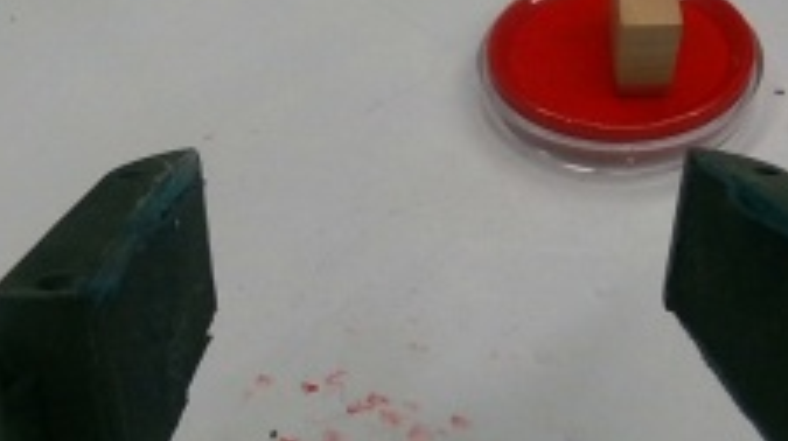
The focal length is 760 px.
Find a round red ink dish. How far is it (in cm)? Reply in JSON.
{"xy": [600, 131], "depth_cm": 20.1}
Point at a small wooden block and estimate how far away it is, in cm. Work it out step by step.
Pixel: (646, 1)
Opposite edges: (614, 21), (681, 21)
Size in the image = 681 − 614 = 67 px
Physical size ≈ 1.6 cm
Depth = focal length × physical size / size in the image = 760 × 1.6 / 67 = 18.1 cm
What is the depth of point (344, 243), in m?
0.206
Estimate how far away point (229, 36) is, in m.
0.272
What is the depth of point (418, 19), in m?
0.264
